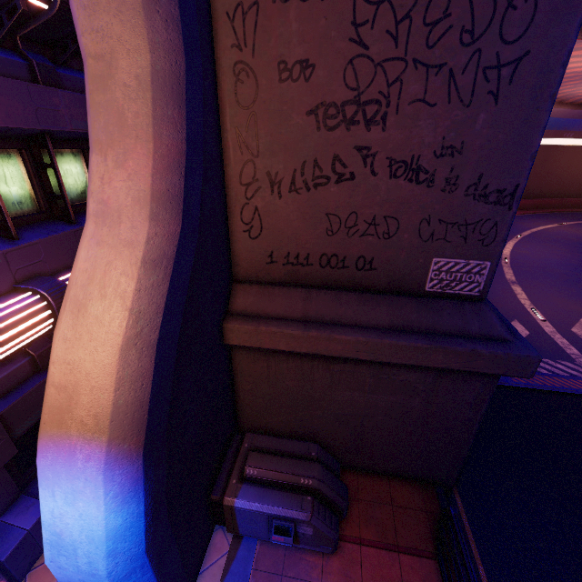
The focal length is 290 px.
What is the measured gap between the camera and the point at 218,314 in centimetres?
509

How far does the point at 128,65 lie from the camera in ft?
9.36

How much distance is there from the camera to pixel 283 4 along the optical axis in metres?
3.78

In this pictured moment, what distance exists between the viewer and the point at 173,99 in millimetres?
2986

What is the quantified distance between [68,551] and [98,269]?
2.77 metres

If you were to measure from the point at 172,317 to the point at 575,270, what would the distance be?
1015 inches

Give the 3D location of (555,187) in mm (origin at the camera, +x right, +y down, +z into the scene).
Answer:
(35036, -13689, 38594)

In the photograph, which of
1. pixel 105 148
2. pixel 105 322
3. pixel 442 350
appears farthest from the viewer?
pixel 442 350

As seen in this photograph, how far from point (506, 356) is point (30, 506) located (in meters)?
8.79

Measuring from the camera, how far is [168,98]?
2.96 m

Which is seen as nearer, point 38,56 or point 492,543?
point 38,56

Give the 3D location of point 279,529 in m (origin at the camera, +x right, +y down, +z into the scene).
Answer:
(-0.19, 4.07, 4.96)

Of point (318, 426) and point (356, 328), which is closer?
point (356, 328)

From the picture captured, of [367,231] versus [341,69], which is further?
[367,231]

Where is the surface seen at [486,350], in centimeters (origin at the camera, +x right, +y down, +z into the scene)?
(315, 96, 470)

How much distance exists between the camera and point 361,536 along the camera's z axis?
5707 mm

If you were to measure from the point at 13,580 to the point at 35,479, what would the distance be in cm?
150

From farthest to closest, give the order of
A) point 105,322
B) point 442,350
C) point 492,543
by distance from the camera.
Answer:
point 492,543
point 442,350
point 105,322

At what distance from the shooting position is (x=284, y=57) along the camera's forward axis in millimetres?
4020

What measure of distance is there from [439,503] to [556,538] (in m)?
2.23

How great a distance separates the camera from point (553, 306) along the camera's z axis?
48.2 ft

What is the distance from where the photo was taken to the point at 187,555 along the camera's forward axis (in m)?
4.64

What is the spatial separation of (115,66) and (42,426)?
356cm
